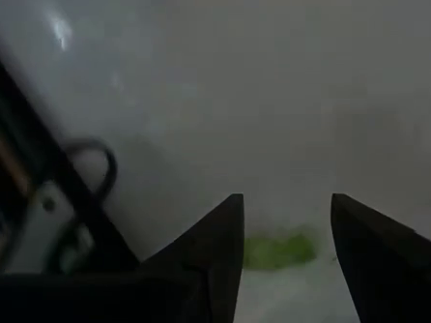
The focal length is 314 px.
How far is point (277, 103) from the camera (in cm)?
17.0
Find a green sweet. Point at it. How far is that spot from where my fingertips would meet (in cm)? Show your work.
Where the fingertips would meet: pixel (290, 206), depth ≈ 11.0 cm
Green sweet: pixel (278, 249), depth ≈ 17.6 cm
Forward = object depth − fingertip depth = 17.6 − 11.0 = 6.6 cm
Right of the fingertips ≈ 0.0 cm
Down from the fingertips ≈ 3.6 cm
Total distance = √(forward² + right² + down²) = √(6.6² + 0.0² + 3.6²) = 7.5 cm
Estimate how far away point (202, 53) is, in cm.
18.1
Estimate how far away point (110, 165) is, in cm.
20.7
